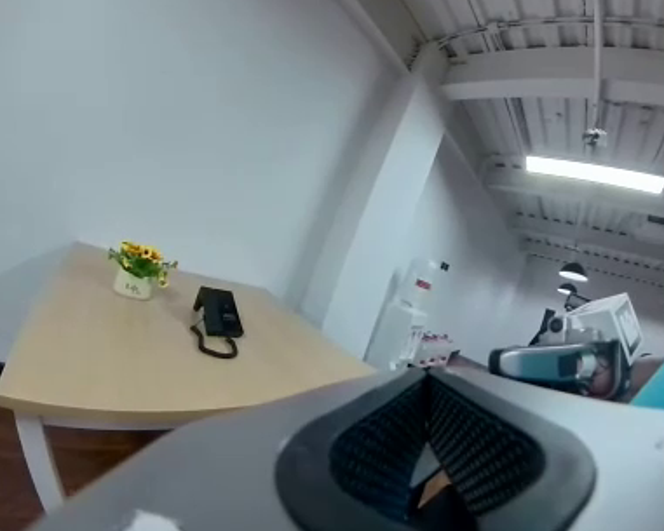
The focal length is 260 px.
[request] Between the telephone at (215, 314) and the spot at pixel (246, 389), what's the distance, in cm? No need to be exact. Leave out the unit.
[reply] 29
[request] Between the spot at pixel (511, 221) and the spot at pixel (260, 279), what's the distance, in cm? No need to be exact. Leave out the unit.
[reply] 422
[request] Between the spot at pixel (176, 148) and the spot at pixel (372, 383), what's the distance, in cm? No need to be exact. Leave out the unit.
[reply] 137
